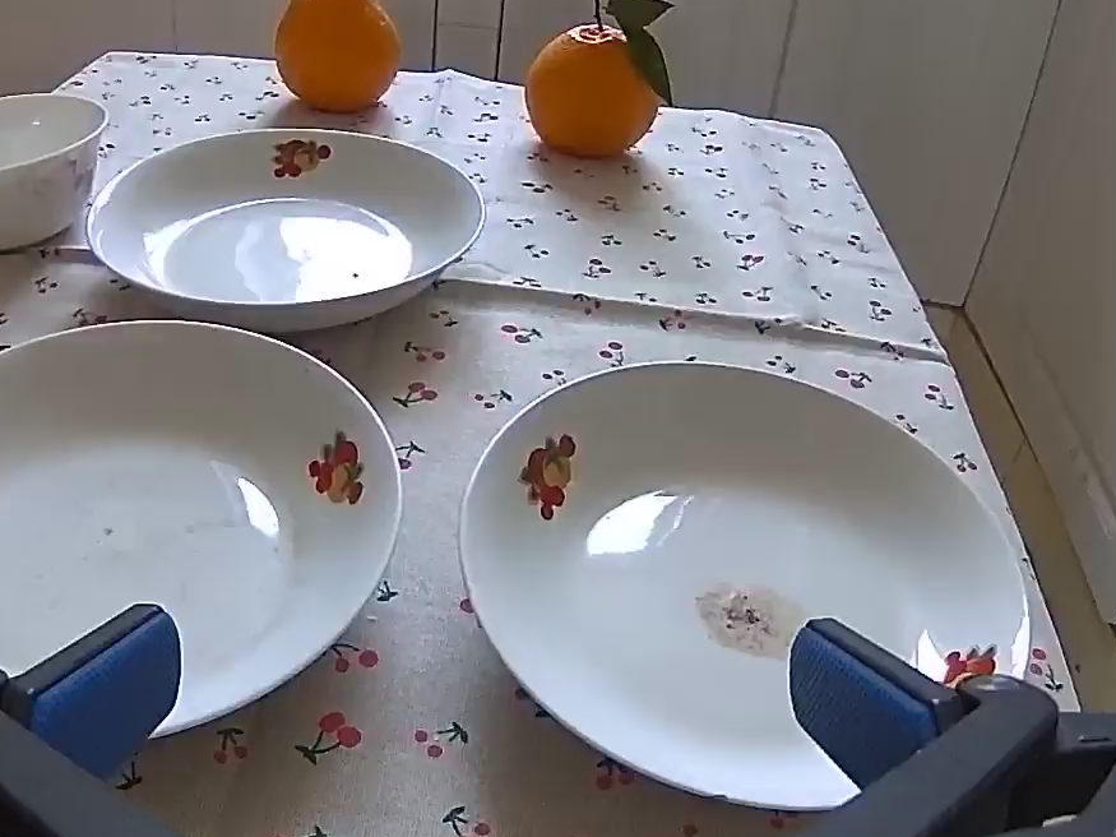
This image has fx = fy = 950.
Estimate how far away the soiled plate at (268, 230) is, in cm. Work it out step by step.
True span ≈ 17.8 cm
Edge pixels: (88, 227), (476, 236)
Span in the image = √((476 − 88)² + (236 − 227)²) = 388 px
Depth = focal length × true span / span in the image = 950 × 17.8 / 388 = 43.6 cm
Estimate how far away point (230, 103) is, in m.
0.599
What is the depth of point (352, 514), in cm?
29.2
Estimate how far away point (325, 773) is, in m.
0.236
